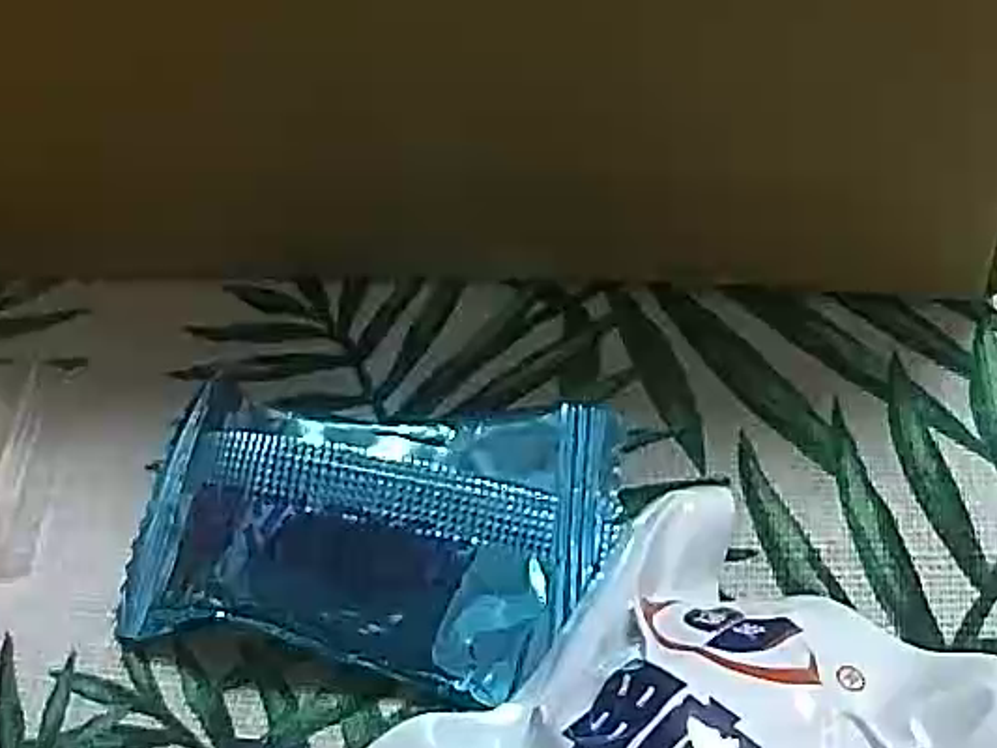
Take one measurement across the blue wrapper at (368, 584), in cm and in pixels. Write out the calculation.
Actual span ~ 3.0 cm
Edges: (363, 678), (377, 424)
Apparent span = sqrt((377 - 363)**2 + (678 - 424)**2) = 254 px
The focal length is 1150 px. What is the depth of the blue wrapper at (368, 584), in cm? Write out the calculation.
Depth = focal length * actual span / apparent span = 1150 * 3.0 / 254 = 13.6 cm
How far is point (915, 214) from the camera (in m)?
0.16
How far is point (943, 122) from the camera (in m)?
0.14
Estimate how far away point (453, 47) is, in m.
0.14
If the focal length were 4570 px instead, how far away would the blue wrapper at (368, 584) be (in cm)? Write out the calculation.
Depth = focal length * actual span / apparent span = 4570 * 3.0 / 254 = 54.0 cm
